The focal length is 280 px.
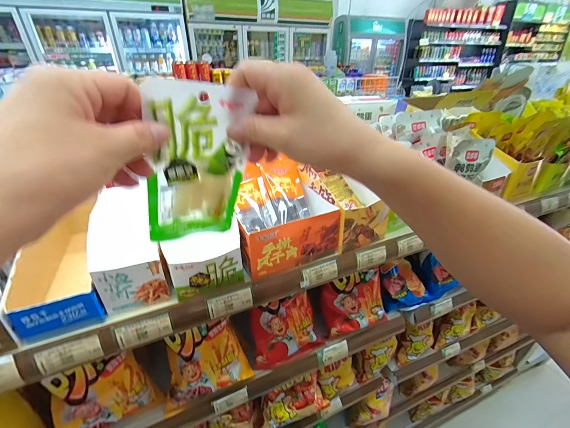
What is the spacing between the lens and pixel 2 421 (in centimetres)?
35.6

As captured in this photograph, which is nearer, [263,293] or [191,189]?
[191,189]

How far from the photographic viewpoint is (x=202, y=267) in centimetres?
33.6

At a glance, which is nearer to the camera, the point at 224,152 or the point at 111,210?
the point at 224,152

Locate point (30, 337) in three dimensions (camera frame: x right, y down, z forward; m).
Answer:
(-0.274, 0.132, 0.297)

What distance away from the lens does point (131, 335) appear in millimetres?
326

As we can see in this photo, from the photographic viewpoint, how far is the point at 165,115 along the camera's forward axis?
0.661 ft

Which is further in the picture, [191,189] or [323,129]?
[191,189]

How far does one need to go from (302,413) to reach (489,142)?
25.30 inches

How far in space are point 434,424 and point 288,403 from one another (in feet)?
3.060

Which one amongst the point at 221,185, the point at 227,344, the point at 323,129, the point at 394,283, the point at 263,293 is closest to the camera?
the point at 323,129

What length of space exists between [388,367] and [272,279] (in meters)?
0.580

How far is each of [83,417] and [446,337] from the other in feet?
2.790

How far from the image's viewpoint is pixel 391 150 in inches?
7.80

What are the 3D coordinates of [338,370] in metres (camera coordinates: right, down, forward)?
(0.126, 0.369, 0.653)

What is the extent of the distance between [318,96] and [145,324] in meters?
0.318

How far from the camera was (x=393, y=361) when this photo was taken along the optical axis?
2.521 ft

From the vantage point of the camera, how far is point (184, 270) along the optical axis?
329 mm

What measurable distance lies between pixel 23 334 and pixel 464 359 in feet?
3.989

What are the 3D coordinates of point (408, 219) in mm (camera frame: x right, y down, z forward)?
(106, 5, 237)

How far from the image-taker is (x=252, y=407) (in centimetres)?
60.9

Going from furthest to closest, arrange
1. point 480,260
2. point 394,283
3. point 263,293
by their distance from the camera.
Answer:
point 394,283 > point 263,293 > point 480,260

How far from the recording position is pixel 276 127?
20.6 centimetres
